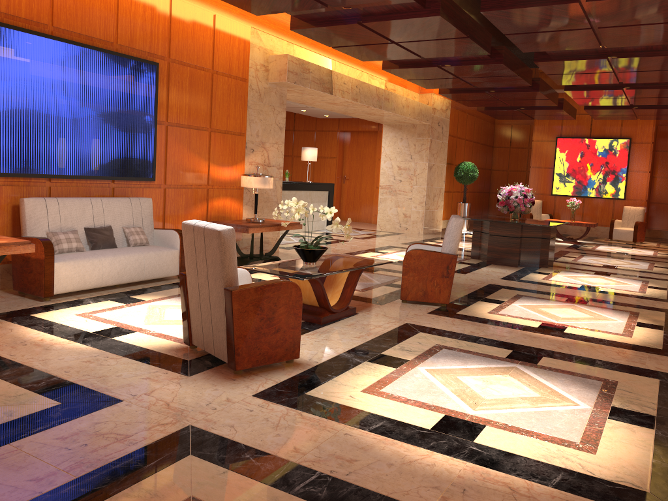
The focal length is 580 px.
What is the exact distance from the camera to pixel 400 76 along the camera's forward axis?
10999 mm

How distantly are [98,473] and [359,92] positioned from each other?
937 centimetres

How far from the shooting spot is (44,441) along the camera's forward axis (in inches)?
107

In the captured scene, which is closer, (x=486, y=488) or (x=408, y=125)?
(x=486, y=488)

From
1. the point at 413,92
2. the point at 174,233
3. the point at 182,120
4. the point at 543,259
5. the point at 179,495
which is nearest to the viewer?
the point at 179,495

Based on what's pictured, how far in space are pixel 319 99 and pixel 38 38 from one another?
5722 millimetres

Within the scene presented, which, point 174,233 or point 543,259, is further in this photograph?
point 543,259

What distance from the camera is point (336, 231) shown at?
5.32 metres

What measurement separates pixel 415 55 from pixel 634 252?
24.6ft

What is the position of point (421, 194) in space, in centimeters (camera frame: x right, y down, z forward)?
(218, -83, 1447)

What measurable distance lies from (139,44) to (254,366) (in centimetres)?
474

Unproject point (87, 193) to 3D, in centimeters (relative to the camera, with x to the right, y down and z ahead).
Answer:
(-276, -38, 647)

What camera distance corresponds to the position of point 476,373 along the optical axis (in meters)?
4.06

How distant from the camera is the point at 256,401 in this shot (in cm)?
334

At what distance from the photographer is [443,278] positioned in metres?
6.11

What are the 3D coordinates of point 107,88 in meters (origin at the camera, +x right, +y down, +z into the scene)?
(-2.55, -1.57, 6.51)

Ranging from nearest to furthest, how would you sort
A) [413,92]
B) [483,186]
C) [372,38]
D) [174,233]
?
[174,233] < [372,38] < [413,92] < [483,186]

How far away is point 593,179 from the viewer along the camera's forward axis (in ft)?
54.8

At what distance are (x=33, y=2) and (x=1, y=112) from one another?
46.3 inches

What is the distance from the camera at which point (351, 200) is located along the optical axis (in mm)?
17395

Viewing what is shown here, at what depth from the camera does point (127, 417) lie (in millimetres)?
3023

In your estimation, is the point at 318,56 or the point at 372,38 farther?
the point at 318,56

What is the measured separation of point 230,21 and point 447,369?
6124 millimetres
